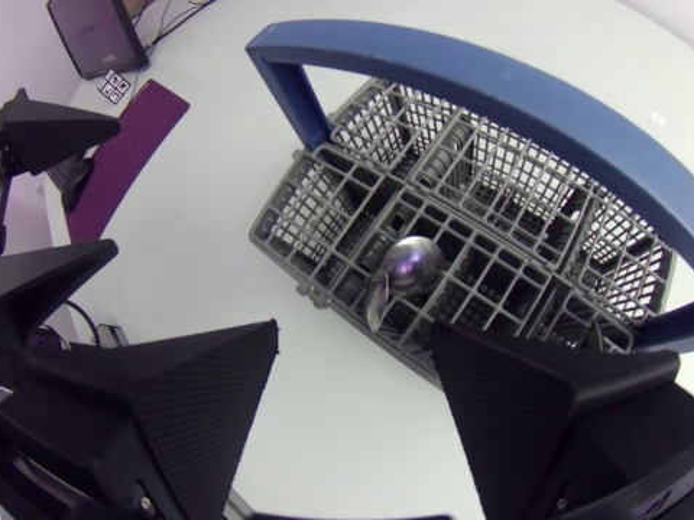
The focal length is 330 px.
the shiny spoon at (412,263) vs point (357,61) nearer camera ... Point (357,61)
point (433,436) vs point (472,435) nearer camera ... Point (472,435)
point (230,107) vs point (344,457) nearer camera ... Point (344,457)
